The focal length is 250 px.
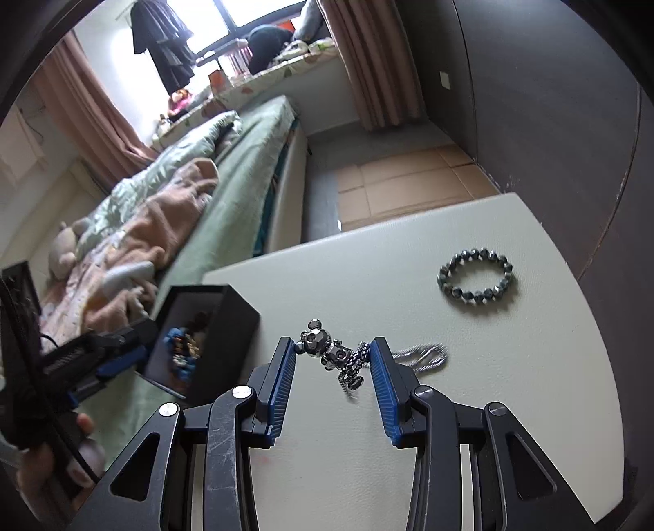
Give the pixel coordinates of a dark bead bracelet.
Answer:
[476,278]

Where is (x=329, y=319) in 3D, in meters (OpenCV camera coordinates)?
(-0.001, 0.035, 0.234)

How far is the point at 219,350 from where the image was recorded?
0.667ft

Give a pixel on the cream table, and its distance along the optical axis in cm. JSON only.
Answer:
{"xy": [490, 367], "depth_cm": 15.6}

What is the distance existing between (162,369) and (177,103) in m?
2.659

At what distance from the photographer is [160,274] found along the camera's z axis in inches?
15.88

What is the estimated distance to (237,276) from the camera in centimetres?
31.6

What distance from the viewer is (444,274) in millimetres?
211

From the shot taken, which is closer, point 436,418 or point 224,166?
point 436,418

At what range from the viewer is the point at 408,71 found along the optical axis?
1.041m

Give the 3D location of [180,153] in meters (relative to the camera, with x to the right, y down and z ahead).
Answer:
(-0.524, -0.447, 0.681)

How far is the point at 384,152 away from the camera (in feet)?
4.046

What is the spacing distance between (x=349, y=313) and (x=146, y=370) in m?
0.231

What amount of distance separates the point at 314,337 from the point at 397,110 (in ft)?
5.287

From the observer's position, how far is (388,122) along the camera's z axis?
131.9 cm

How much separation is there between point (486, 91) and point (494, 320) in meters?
0.923

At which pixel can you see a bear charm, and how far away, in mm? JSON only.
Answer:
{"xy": [327, 351], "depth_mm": 121}

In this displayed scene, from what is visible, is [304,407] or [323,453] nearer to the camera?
[323,453]

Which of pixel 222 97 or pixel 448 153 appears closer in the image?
pixel 448 153

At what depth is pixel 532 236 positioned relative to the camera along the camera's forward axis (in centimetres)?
19.6

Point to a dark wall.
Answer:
(552, 123)
